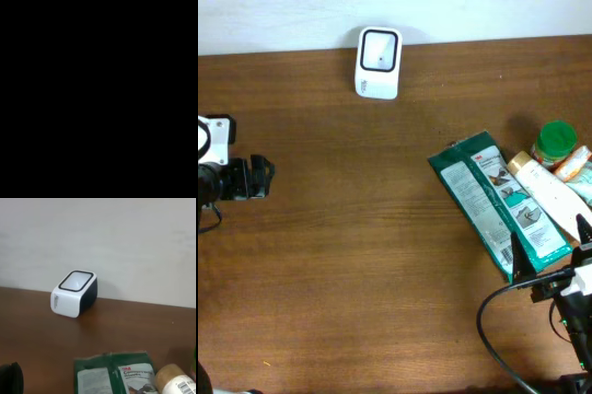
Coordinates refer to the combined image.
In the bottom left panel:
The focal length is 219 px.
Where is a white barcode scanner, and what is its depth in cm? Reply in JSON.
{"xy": [74, 293], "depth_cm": 54.4}
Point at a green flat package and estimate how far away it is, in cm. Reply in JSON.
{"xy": [114, 386], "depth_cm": 33.3}
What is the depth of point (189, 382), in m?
0.300
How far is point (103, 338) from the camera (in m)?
0.477
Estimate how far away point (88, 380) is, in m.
0.351
